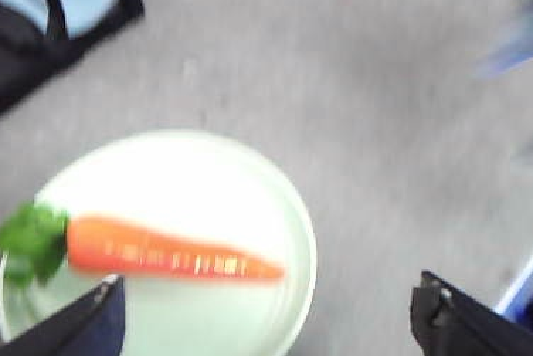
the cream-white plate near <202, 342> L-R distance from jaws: Left 4 cm.
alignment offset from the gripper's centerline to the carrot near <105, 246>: Left 11 cm and down 13 cm.
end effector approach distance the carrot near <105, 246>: 26 cm.
